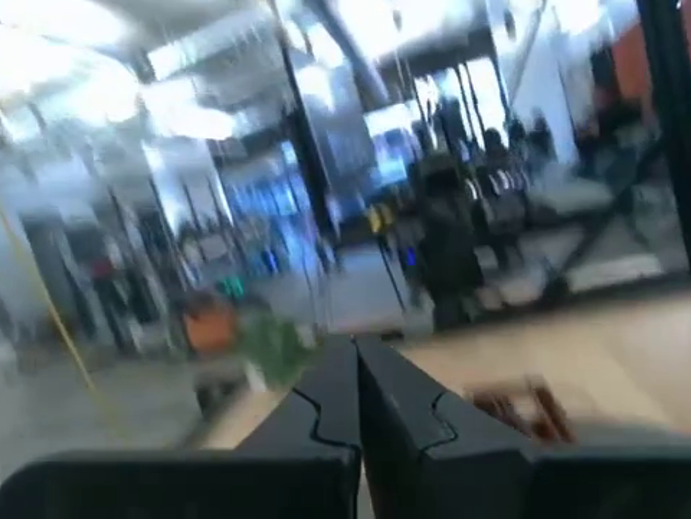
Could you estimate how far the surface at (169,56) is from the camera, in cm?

It's 331.6 centimeters away.

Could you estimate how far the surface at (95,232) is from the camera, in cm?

It's 340.8 centimeters away.

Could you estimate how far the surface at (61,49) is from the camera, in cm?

It's 321.0 centimeters away.

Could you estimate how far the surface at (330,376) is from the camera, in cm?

It's 8.0 centimeters away.

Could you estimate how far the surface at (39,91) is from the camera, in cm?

It's 322.6 centimeters away.

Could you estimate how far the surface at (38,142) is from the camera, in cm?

It's 326.7 centimeters away.

